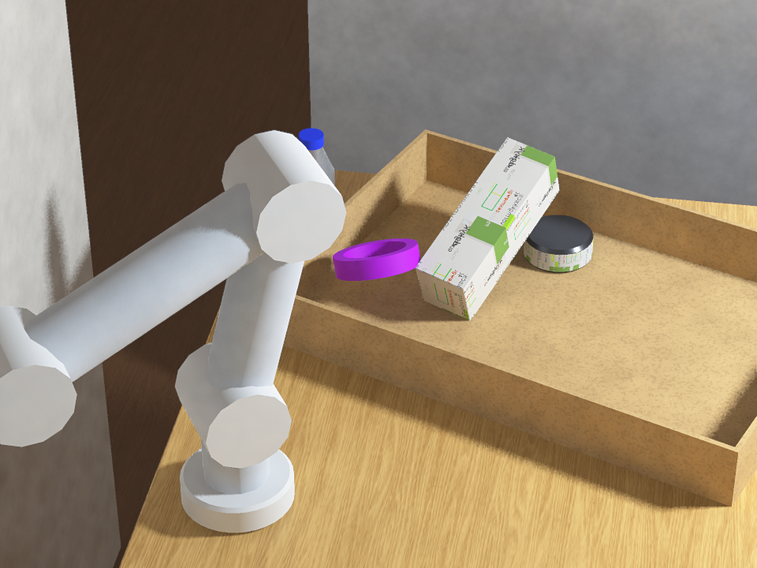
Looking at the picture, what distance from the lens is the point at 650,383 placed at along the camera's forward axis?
2393mm

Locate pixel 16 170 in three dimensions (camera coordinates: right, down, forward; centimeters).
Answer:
(-44.4, -13.9, 257.4)

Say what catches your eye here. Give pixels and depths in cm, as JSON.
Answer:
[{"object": "box", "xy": [488, 229], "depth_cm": 247.9}]

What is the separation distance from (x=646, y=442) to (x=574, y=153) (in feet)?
2.88

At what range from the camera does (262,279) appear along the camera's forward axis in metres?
2.06

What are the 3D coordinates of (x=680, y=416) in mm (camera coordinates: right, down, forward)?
(338, 148, 2346)

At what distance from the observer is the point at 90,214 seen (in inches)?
158.16

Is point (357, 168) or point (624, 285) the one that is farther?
point (357, 168)

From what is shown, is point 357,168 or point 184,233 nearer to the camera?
point 184,233

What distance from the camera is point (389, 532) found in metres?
2.19

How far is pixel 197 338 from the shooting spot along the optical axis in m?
3.69

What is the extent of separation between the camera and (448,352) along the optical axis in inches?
91.59

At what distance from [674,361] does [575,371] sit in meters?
0.12

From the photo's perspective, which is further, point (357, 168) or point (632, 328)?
point (357, 168)

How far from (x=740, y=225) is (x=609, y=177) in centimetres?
54.3

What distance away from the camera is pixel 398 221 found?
266.8cm

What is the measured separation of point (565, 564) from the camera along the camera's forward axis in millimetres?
2155

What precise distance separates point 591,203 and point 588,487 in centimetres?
49.2
